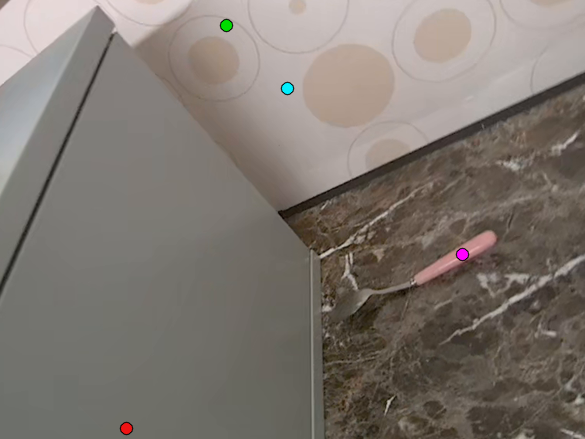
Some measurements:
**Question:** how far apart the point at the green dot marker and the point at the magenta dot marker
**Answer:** They're about 12.9 inches apart.

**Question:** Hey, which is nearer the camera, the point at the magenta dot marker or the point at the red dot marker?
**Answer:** The point at the red dot marker is in front.

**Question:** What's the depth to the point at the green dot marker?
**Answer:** About 22.0 inches from the camera.

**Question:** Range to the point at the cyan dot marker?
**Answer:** I'd say 24.2 inches.

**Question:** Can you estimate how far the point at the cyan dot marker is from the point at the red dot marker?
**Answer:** That's roughly 16.6 inches.

